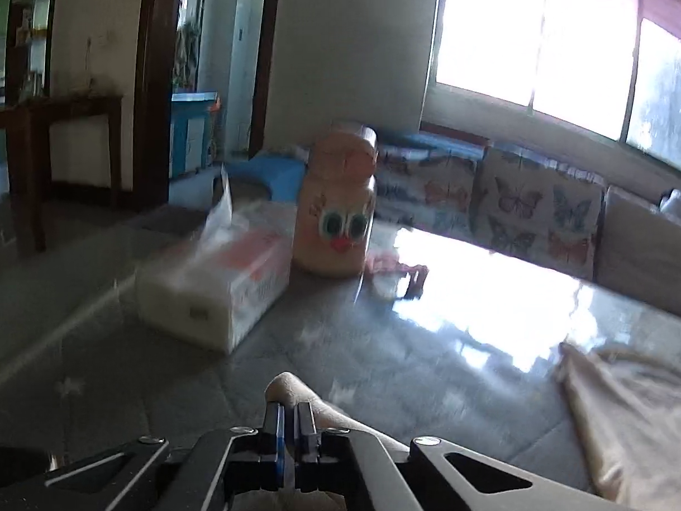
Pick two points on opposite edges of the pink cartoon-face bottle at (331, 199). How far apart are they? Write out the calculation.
True size ≈ 7.9 cm
Edges: (298, 196), (373, 204)
Size in the image = √((373 - 298)² + (204 - 196)²) = 75 px
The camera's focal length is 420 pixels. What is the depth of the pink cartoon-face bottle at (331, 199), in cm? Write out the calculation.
Depth = focal length × true size / size in the image = 420 × 7.9 / 75 = 44.2 cm
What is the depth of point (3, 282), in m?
1.74
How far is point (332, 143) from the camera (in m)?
0.39
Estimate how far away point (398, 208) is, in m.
1.64
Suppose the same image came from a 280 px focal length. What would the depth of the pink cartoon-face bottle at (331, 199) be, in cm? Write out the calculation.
Depth = focal length × true size / size in the image = 280 × 7.9 / 75 = 29.5 cm
